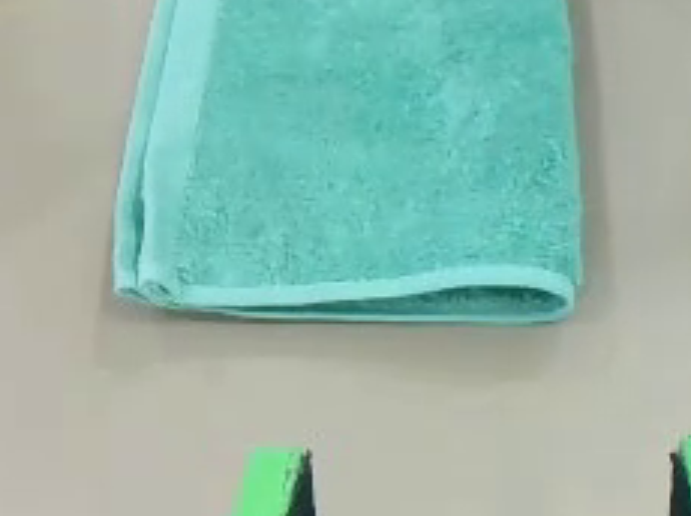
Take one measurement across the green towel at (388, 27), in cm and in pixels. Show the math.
Actual size ~ 17.7 cm
Endpoints: (151, 27), (566, 27)
Apparent size = 566 - 151 = 415 px
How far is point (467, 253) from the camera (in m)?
0.378
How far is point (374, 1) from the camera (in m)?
0.460
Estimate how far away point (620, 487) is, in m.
0.351
